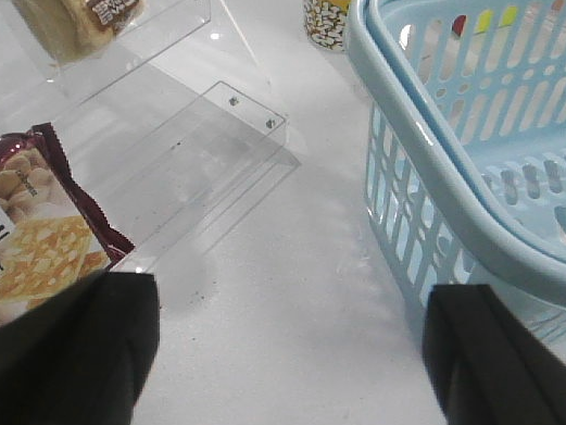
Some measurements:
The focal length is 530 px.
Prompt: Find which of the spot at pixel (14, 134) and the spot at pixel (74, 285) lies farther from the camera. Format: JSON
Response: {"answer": "spot at pixel (14, 134)"}

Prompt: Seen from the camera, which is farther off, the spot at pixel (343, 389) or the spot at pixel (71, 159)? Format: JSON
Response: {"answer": "spot at pixel (71, 159)"}

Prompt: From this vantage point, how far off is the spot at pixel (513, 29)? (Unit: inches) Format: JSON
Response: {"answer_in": 14.3}

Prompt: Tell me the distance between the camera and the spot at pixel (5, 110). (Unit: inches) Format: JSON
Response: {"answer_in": 19.7}

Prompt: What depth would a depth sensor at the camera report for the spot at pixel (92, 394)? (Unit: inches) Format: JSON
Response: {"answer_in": 3.1}

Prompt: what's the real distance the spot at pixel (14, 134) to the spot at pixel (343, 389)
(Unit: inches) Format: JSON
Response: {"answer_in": 10.2}

